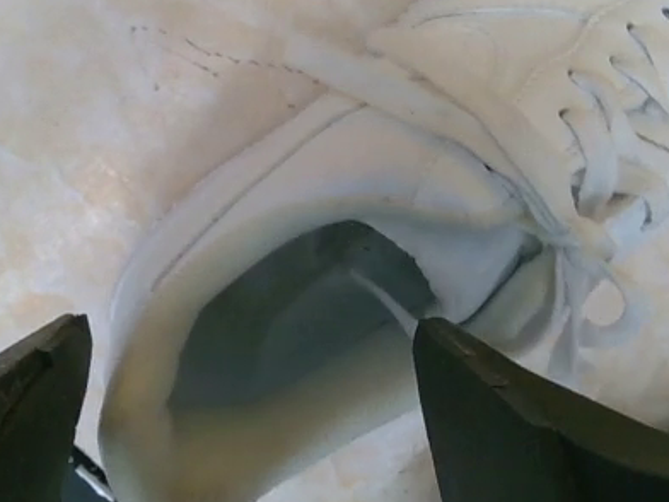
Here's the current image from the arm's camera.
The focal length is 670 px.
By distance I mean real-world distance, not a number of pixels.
Point x=250, y=451 lies at a distance from point x=483, y=275 of about 0.07m.
The distance between the camera and point x=343, y=408 comes out to 0.17m.
Point x=541, y=62 sits 0.17m from the camera.
Point x=483, y=275 is at a depth of 0.15m.
The depth of point x=250, y=451 is 0.16m.
Point x=250, y=407 appears at a camera distance of 0.17m.
Seen from the camera, point x=340, y=255 lies at a depth of 0.18m.
